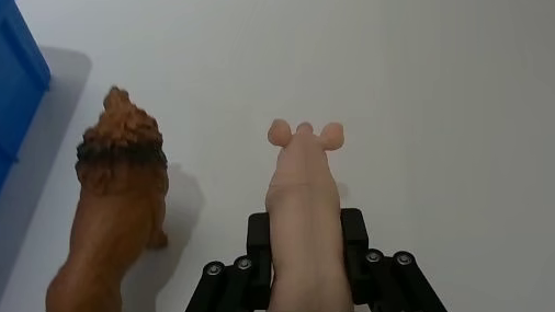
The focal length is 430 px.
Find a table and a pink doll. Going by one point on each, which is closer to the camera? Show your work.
Table: at (471, 73), depth: about 27.8 cm
Pink doll: at (303, 184), depth: about 16.4 cm
Depths: 16.4 < 27.8
Answer: pink doll
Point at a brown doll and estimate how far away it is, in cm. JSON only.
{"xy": [120, 217], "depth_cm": 15.3}
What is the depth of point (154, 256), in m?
0.20
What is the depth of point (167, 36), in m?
0.28
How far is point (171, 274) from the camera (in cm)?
19.4
